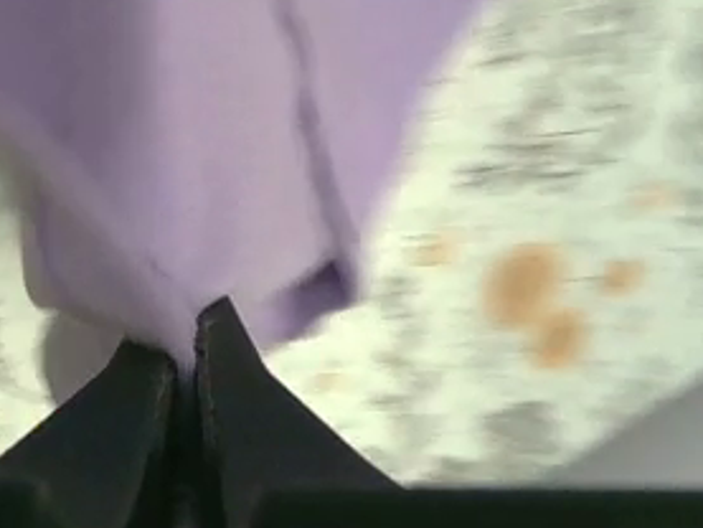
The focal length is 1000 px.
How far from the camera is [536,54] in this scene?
38.5 centimetres

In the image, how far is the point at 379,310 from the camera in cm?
40.1

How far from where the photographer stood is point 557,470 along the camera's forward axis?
503mm

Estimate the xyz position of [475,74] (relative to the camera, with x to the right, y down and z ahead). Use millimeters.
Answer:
(45, -70, 374)

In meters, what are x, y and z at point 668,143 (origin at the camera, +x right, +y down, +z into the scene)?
(0.132, -0.052, 0.443)

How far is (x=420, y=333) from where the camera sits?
1.371ft

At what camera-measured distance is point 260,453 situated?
0.085m

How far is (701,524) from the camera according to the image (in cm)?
3.6

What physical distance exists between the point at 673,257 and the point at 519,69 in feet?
0.468

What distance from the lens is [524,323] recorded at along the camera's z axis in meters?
0.447

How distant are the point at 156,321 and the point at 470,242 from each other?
29.7cm

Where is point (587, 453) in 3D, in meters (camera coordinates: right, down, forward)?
(0.111, 0.089, 0.510)

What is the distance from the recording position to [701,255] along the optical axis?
1.599 ft

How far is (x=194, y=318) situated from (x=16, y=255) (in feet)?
0.669

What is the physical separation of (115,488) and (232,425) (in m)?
0.018

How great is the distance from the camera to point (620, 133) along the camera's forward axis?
426 mm

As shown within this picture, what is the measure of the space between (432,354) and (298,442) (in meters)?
0.340
